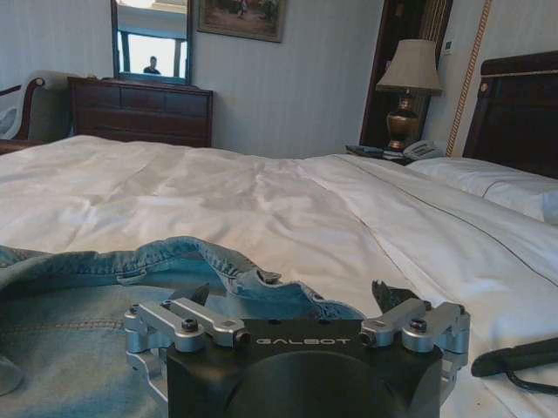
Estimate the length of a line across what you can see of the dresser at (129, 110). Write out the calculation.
Actual span ≈ 114.6 cm
Edge pixels: (72, 106), (211, 117)
Span in the image = √((211 - 72)² + (117 - 106)²) = 139 px
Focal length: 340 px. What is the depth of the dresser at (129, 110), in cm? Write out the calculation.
Distance = focal length × actual span / span in the image = 340 × 114.6 / 139 = 280.3 cm
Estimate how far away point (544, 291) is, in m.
0.488
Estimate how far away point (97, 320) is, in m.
0.394
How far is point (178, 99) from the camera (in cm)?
290.3
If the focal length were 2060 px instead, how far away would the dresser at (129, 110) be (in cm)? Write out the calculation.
Distance = focal length × actual span / span in the image = 2060 × 114.6 / 139 = 1698.4 cm
